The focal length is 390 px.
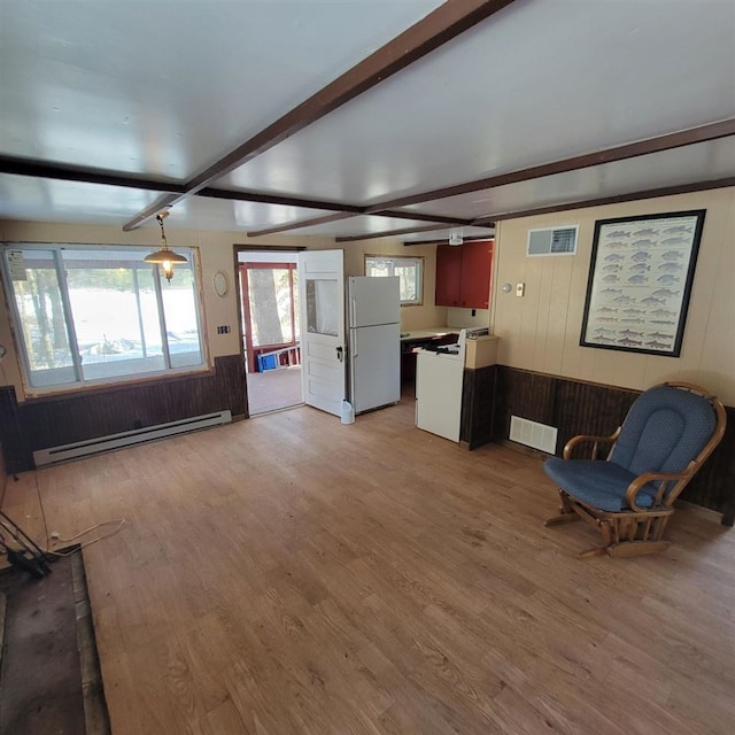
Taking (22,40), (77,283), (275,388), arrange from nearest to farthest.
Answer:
(22,40)
(77,283)
(275,388)

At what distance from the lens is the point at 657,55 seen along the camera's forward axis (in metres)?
1.11

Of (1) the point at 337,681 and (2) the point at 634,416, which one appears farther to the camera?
(2) the point at 634,416

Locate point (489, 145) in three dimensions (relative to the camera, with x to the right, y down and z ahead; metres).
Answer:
(0.57, -1.04, 1.83)

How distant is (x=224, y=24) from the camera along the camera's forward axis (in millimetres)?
944

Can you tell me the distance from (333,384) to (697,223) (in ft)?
12.4

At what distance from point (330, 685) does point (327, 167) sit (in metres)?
2.52

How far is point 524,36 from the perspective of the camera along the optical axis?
3.32 ft

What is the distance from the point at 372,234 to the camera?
5.23 metres

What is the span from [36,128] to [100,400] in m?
3.14

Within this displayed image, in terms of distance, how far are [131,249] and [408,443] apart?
11.7 feet

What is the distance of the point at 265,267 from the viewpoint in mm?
7672

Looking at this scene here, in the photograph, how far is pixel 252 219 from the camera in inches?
147

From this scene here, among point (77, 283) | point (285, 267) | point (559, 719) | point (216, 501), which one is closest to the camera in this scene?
point (559, 719)

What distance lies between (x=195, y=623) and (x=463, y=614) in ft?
4.63

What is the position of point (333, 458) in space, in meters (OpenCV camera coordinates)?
(-0.34, 0.91, 3.90)

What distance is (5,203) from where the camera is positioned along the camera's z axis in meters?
2.73

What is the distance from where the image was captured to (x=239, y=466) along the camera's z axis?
12.3 ft

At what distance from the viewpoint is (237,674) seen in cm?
178

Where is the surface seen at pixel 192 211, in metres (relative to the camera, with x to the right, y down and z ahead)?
(-1.44, -1.28, 3.23)

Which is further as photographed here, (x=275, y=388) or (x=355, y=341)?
(x=275, y=388)

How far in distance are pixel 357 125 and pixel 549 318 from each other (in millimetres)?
2771
